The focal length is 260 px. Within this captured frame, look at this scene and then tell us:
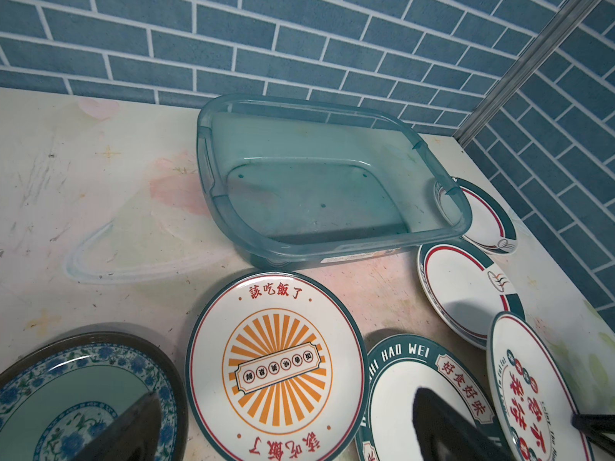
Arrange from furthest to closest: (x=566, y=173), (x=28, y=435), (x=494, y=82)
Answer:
(x=494, y=82) → (x=566, y=173) → (x=28, y=435)

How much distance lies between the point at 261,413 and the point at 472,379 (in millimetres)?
256

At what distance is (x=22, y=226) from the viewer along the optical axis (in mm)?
248

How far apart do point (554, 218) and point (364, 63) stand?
0.531m

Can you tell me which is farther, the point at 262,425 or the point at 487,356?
the point at 487,356

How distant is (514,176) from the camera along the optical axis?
693 mm

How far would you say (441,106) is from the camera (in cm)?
69.6

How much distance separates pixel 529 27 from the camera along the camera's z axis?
23.77 inches

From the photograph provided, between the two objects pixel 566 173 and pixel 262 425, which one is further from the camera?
pixel 566 173

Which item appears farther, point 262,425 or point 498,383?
point 498,383

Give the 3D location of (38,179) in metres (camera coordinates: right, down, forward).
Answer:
(-0.316, -0.056, 0.282)

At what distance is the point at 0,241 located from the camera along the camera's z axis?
0.233 m

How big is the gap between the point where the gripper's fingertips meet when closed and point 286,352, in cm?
19.0

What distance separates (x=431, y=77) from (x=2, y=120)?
74.6 centimetres

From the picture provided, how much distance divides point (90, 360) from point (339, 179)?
0.402m

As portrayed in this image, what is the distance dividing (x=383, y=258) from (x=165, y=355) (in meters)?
0.310

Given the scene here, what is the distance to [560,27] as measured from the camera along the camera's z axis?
0.605 meters

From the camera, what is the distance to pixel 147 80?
16.58 inches

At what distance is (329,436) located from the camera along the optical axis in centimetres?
23.0

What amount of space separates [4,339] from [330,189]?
1.352 feet

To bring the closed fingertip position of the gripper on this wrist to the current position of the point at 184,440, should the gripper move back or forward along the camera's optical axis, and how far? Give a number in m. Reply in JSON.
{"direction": "forward", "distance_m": 0.099}

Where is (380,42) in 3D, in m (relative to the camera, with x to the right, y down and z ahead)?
(0.130, -0.323, 0.509)

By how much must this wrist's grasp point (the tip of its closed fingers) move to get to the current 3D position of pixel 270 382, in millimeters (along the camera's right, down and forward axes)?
(-31, 86, 155)

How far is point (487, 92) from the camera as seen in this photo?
711 mm

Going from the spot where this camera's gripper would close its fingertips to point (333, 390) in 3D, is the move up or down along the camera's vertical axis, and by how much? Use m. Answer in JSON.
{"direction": "down", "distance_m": 0.099}

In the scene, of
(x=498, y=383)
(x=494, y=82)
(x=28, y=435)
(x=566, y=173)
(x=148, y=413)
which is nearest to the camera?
(x=148, y=413)

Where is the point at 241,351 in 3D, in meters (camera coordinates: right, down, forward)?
(-0.069, 0.117, 0.255)
